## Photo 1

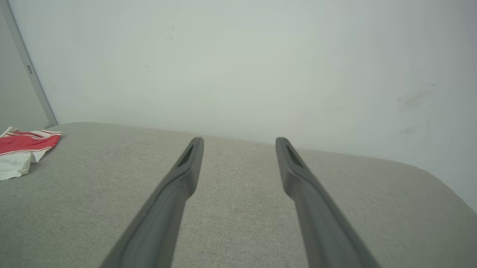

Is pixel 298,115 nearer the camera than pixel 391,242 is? no
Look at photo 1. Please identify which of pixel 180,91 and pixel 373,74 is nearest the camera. pixel 373,74
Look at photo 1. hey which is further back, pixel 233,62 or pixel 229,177 pixel 233,62
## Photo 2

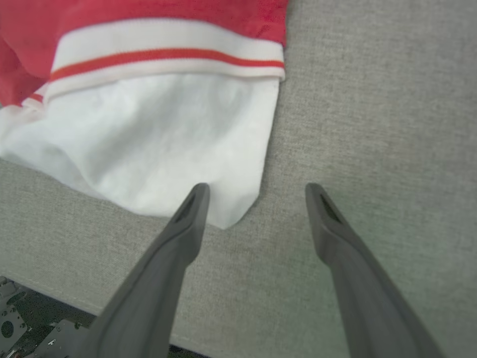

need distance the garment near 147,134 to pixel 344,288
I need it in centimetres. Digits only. 8.8
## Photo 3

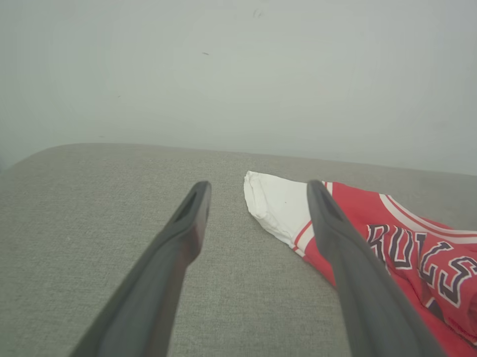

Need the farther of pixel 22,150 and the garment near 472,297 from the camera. pixel 22,150
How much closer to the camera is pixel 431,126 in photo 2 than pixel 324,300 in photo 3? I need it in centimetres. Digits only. 11.2
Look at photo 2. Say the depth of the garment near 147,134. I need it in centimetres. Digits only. 9.8
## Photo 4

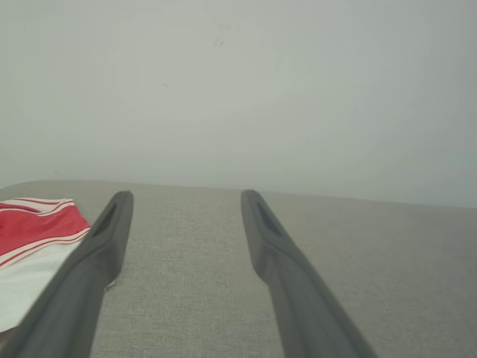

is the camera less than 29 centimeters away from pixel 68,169 no
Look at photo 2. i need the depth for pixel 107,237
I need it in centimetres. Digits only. 14.5
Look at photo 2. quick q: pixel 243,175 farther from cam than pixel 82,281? no
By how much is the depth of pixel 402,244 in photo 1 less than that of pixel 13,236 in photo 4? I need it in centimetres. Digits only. 3.6
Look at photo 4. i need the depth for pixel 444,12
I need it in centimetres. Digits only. 59.4
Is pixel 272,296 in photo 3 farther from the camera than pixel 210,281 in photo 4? no
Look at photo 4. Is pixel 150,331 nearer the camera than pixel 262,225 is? no
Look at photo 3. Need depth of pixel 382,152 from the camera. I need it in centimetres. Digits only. 64.2
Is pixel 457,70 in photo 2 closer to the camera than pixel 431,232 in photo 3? yes
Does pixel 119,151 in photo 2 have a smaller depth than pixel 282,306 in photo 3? yes
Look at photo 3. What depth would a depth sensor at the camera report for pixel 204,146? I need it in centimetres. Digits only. 65.9
